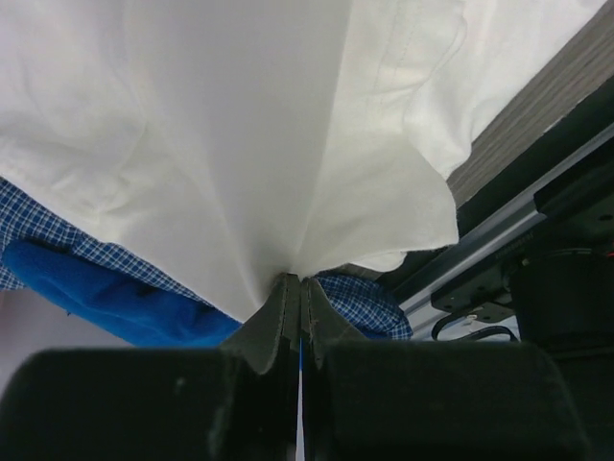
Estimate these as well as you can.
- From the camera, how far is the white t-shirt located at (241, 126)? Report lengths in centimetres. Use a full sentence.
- The camera is separated from the white t-shirt located at (241, 126) by 16.9 centimetres.
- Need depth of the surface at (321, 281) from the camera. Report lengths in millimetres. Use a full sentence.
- From the lens, the surface at (321, 281) is about 301 millimetres away.
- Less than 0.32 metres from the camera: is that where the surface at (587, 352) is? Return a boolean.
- true
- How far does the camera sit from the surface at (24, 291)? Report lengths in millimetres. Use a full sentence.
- The surface at (24, 291) appears at a camera distance of 384 millimetres.
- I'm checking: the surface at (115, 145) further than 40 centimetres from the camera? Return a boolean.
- false
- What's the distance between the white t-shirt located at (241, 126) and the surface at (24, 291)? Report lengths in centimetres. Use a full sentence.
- A straight line from the white t-shirt located at (241, 126) to the surface at (24, 291) would be 35.6 centimetres long.
